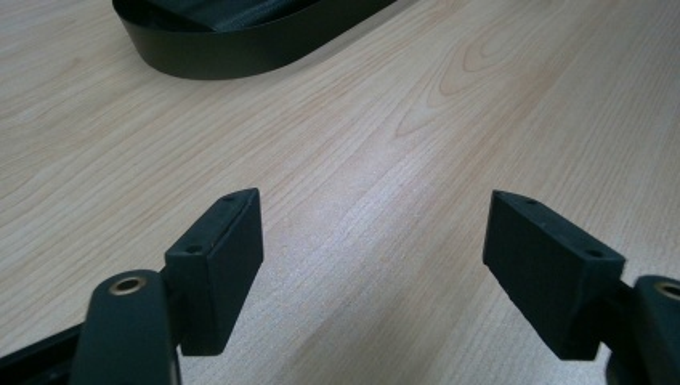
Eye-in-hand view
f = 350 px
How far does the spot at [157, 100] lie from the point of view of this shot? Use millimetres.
212 mm
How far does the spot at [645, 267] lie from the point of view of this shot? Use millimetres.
135 mm
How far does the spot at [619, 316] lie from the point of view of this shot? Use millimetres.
61 mm
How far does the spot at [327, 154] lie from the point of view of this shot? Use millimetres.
179 mm
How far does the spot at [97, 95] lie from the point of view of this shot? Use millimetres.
217 mm
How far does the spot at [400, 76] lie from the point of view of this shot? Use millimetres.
218 mm
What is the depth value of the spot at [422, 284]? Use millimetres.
134 mm
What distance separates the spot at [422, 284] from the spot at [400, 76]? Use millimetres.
138 mm
